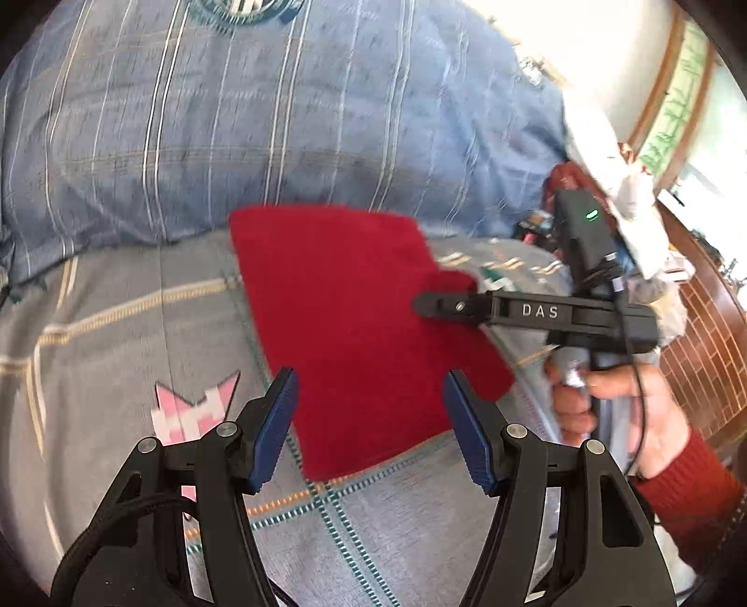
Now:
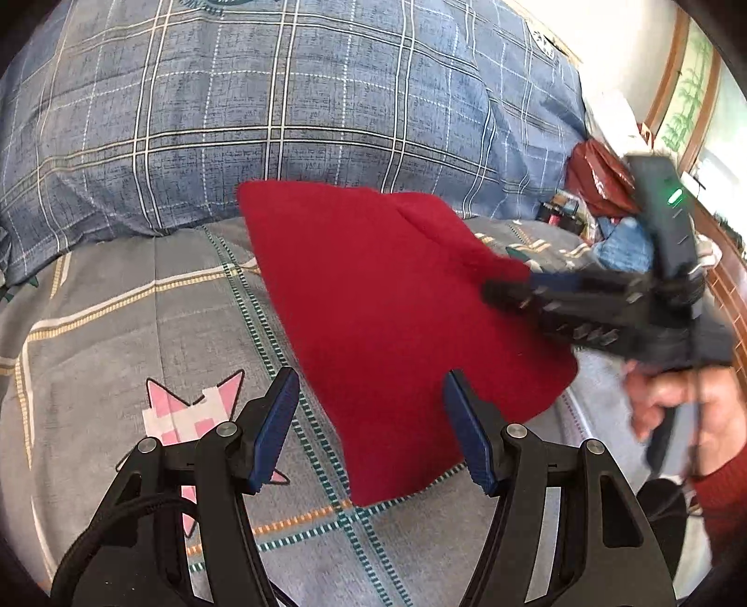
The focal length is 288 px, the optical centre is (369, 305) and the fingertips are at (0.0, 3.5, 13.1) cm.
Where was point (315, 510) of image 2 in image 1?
[294, 494]
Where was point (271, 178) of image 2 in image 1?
[270, 198]
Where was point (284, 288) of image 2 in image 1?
[269, 306]
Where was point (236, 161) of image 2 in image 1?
[239, 179]
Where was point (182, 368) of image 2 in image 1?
[187, 371]
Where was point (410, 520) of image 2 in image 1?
[374, 503]
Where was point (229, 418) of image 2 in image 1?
[226, 417]
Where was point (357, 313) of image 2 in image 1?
[340, 330]
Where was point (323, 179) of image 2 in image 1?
[317, 200]
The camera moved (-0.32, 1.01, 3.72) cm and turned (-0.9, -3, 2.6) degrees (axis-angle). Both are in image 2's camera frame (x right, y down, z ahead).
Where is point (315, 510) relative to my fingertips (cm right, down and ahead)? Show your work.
Same point in image 1: (294, 494)
Lens distortion: too large to triangulate
Estimated depth: about 12.0 cm
Right of the camera: about -2.8 cm
Down from the camera: about 10.7 cm
Offset = (right, down, depth) - fingertips = (-2.8, 10.7, 12.0) - (0.0, 3.5, 13.1) = (-2.8, 7.2, -1.1) cm
Is that point where the fingertips would close? no
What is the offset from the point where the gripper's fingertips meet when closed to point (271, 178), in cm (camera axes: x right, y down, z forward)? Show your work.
Same point in image 1: (270, 198)
Lens distortion: too large to triangulate
Estimated depth: about 29.1 cm
Right of the camera: about -11.2 cm
Down from the camera: about -14.5 cm
Offset = (right, down, depth) - fingertips = (-11.2, -14.5, 29.1) - (0.0, 3.5, 13.1) = (-11.2, -18.0, 16.0) cm
Is that point where the fingertips would close? no
